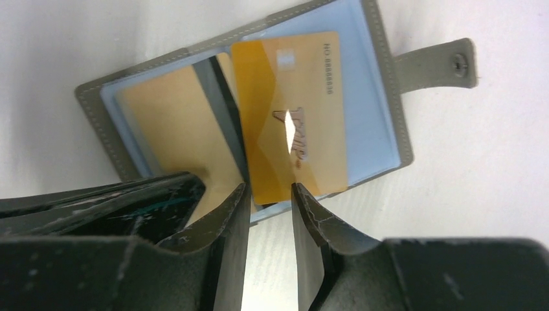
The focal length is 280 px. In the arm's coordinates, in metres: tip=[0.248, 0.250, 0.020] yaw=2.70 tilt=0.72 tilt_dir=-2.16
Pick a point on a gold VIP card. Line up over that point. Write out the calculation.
Gold VIP card: pixel (287, 67)
Spot straight below the gripper: (268, 184)
Error right in the picture: about 0.009 m
Error up in the picture: about 0.063 m
Picture right, in the arm's axes = (cos(yaw), sin(yaw)) = (cos(2.70), sin(2.70)) = (-0.904, 0.427)
Picture up, in the arm's axes = (-sin(yaw), cos(yaw)) = (-0.427, -0.904)
Move = error right * picture right + error up * picture up = 0.009 * (-0.904, 0.427) + 0.063 * (-0.427, -0.904) = (-0.035, -0.053) m
Goal = tip + move = (0.248, 0.250) + (-0.035, -0.053) = (0.213, 0.197) m
Length of the move = sqrt((-0.035)^2 + (-0.053)^2) = 0.064 m
Already lined up (within 0.02 m)? 0.064 >= 0.02, so no
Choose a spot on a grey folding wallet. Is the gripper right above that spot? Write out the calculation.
Grey folding wallet: pixel (380, 76)
Spot straight below the gripper: (268, 184)
Error right in the picture: about 0.060 m
Error up in the picture: about 0.060 m
Picture right, in the arm's axes = (cos(yaw), sin(yaw)) = (cos(2.70), sin(2.70)) = (-0.904, 0.427)
Picture up, in the arm's axes = (-sin(yaw), cos(yaw)) = (-0.427, -0.904)
Move = error right * picture right + error up * picture up = 0.060 * (-0.904, 0.427) + 0.060 * (-0.427, -0.904) = (-0.080, -0.029) m
Goal = tip + move = (0.248, 0.250) + (-0.080, -0.029) = (0.168, 0.221) m
Length of the move = sqrt((-0.080)^2 + (-0.029)^2) = 0.085 m
Lined up (within 0.02 m)? 0.085 >= 0.02, so no
